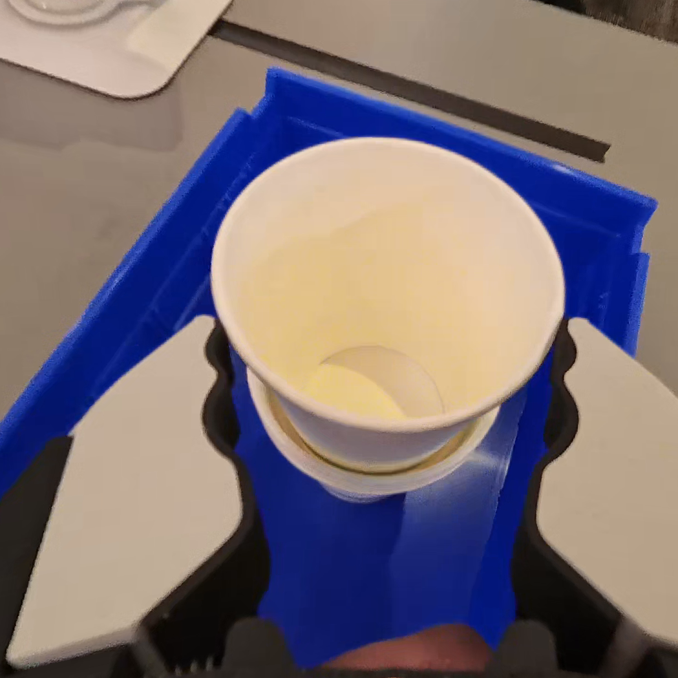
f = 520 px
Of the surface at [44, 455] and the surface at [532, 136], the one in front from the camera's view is the surface at [44, 455].
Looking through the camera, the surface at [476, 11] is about 47 cm away.
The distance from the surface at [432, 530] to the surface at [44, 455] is 23 cm.
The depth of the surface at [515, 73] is 44 cm.
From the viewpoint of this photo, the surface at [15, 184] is 38 cm away.
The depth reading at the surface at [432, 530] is 27 cm.
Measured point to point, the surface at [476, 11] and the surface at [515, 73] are 8 cm apart.
